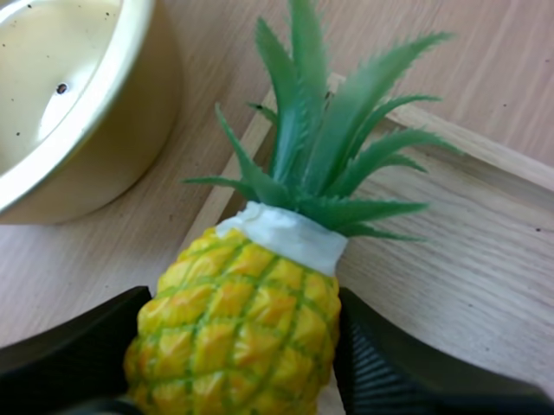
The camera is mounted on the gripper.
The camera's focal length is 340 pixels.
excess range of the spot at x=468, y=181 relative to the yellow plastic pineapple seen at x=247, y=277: 0.051 m
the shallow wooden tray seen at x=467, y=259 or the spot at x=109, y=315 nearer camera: The spot at x=109, y=315
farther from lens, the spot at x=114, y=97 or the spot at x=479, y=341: The spot at x=479, y=341
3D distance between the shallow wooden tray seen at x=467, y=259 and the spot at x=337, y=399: 0.073 m
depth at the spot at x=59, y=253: 0.159 m
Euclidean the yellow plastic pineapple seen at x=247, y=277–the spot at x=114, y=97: 0.059 m
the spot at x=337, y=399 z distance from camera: 0.127 m
